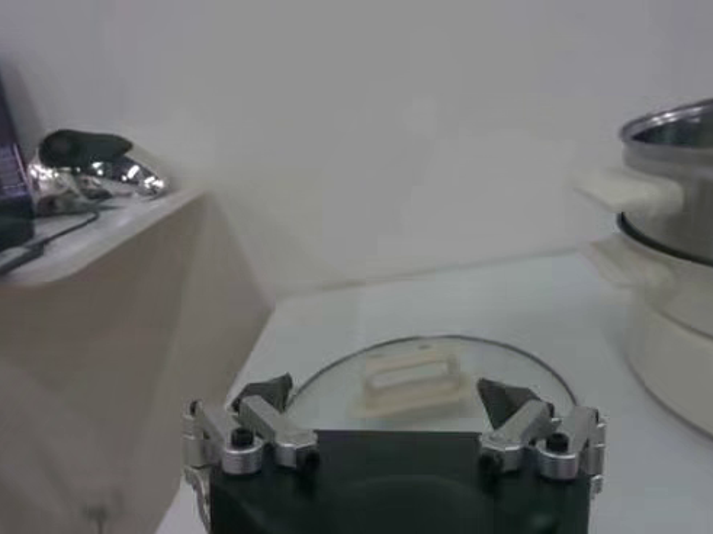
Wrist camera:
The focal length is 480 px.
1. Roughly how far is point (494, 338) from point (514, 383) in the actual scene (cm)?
8.8 cm
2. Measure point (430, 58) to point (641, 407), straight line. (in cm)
48.4 cm
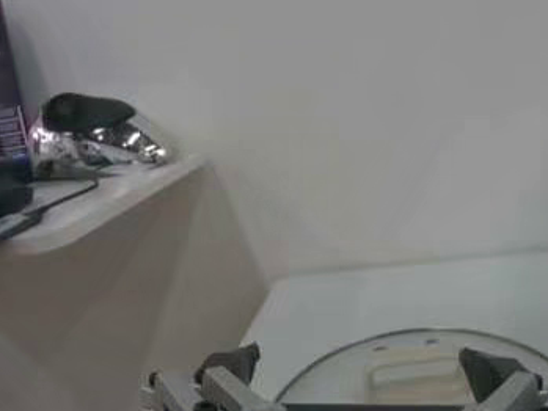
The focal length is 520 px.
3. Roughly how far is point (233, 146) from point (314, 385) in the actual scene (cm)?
37.1 cm
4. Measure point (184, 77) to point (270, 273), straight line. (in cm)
30.7 cm
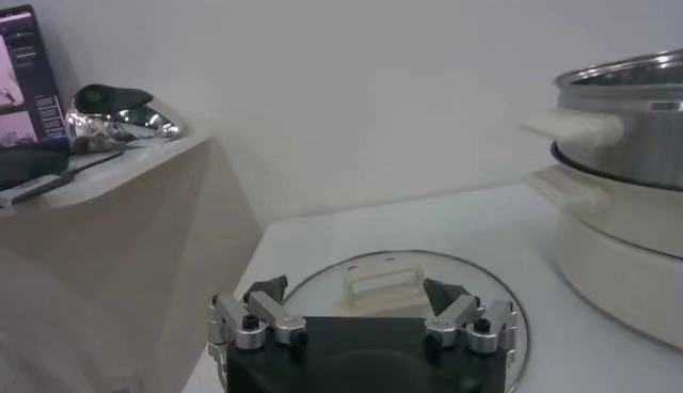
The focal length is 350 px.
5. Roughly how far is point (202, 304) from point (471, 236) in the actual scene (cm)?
60.8 cm
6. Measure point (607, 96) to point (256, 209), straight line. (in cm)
59.5 cm
